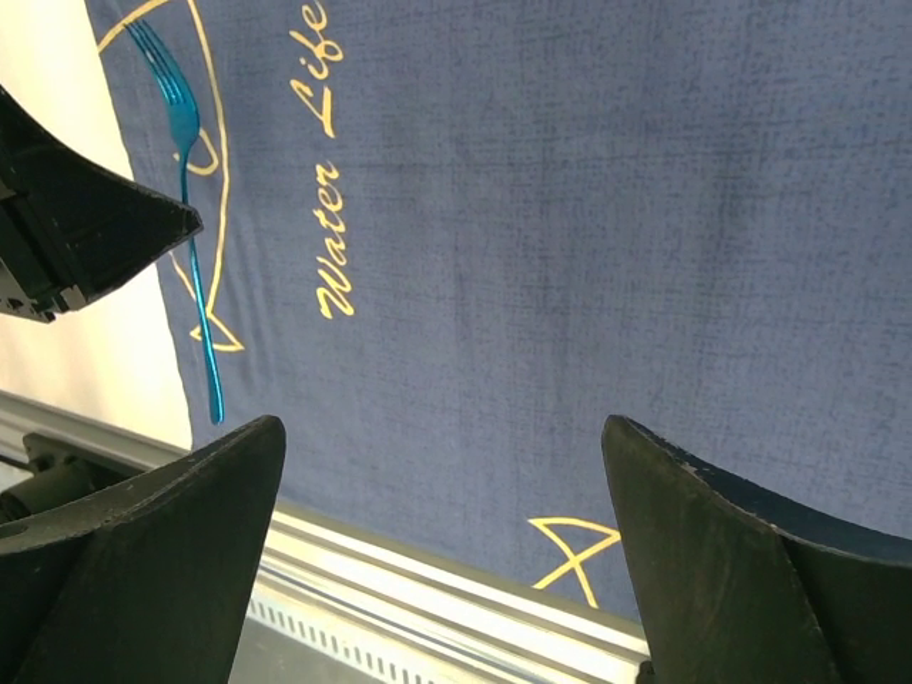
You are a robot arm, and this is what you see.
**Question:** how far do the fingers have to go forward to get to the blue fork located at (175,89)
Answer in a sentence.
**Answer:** Along where the gripper points, the separation between its tips and the blue fork located at (175,89) is 23.6 cm.

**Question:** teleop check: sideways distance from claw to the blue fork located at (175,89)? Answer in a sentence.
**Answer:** The lateral offset of the blue fork located at (175,89) from the gripper fingertips is 15.6 cm to the left.

